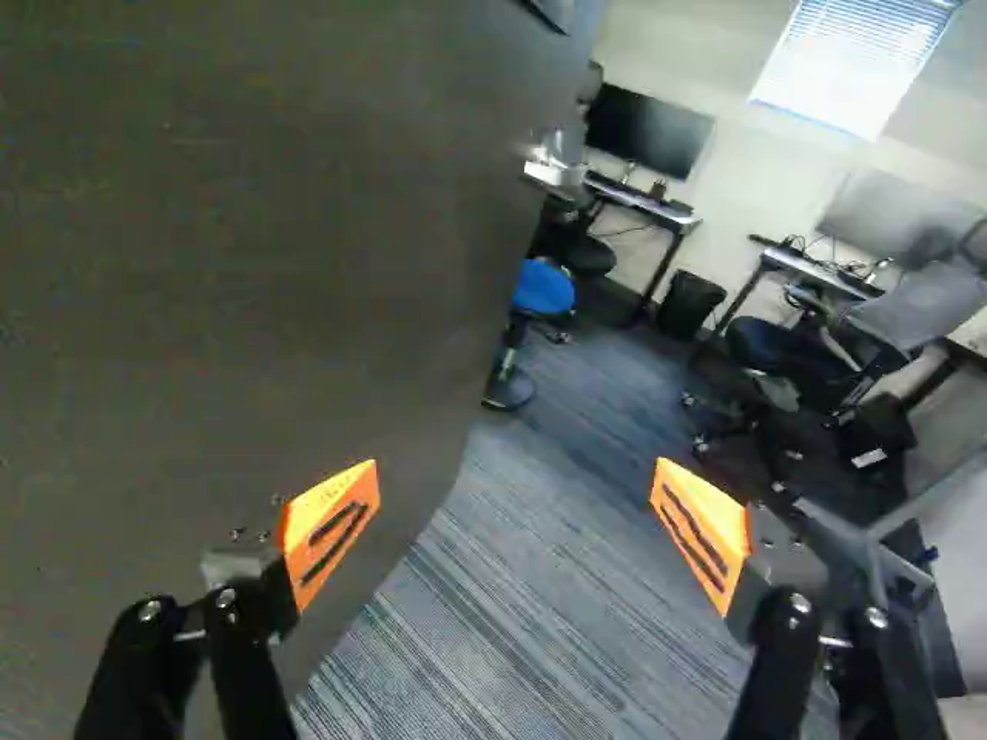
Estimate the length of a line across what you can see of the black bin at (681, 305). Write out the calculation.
Actual size ≈ 29.8 cm
Edge pixels: (665, 298), (706, 316)
Size in pixels = √((706 - 665)² + (316 - 298)²) = 45 px
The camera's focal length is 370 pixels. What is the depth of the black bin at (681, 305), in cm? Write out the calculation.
Depth = focal length × actual size / size in pixels = 370 × 29.8 / 45 = 245.0 cm
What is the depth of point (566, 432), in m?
1.583
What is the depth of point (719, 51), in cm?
214.6
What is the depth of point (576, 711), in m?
0.854
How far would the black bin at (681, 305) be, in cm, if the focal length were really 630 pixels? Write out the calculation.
Depth = focal length × actual size / size in pixels = 630 × 29.8 / 45 = 417.2 cm
